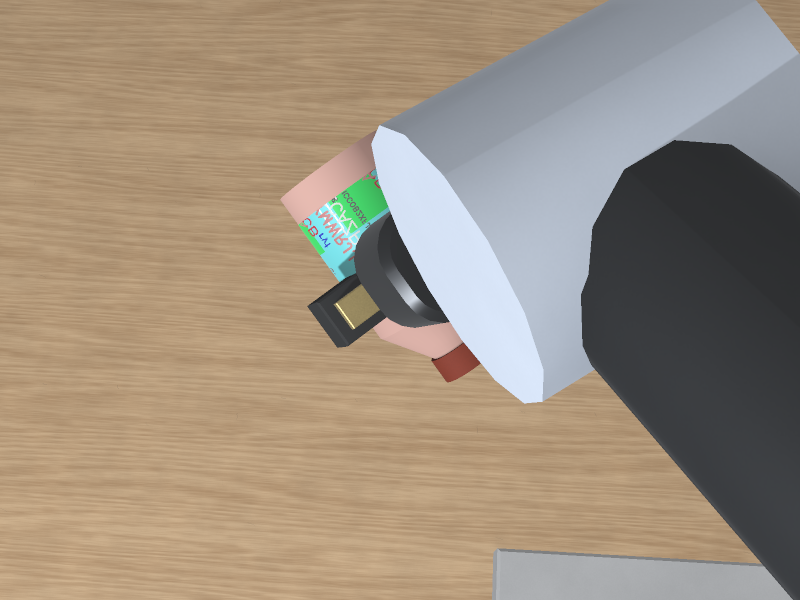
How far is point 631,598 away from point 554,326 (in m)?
0.453

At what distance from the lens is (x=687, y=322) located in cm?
24.2

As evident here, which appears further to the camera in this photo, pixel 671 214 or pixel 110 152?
pixel 110 152

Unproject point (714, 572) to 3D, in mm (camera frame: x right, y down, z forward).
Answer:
(195, 169, 679)

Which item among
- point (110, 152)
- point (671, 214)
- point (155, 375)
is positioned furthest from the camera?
point (110, 152)

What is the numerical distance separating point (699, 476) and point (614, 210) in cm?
6.6

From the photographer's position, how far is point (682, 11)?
285 millimetres

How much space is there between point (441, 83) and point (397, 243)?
4.201 ft

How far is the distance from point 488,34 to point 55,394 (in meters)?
0.839

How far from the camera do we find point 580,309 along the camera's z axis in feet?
0.890

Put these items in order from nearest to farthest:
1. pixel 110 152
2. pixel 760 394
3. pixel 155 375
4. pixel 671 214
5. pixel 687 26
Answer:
pixel 760 394 < pixel 671 214 < pixel 687 26 < pixel 155 375 < pixel 110 152

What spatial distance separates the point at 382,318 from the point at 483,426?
1037mm

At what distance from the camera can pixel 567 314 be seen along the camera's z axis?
0.886ft

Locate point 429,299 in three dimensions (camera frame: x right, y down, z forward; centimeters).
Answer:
(1.2, 0.0, 42.9)

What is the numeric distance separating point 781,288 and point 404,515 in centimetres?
126.5

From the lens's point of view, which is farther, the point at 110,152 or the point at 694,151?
the point at 110,152

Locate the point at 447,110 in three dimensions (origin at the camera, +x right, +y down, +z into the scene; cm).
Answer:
(1.2, -4.9, 28.0)

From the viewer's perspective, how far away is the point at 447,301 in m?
0.332

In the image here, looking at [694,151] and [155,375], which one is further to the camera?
[155,375]

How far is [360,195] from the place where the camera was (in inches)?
19.92

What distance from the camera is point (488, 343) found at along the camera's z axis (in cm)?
31.3

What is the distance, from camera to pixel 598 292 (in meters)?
0.264

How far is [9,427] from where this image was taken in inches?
58.77
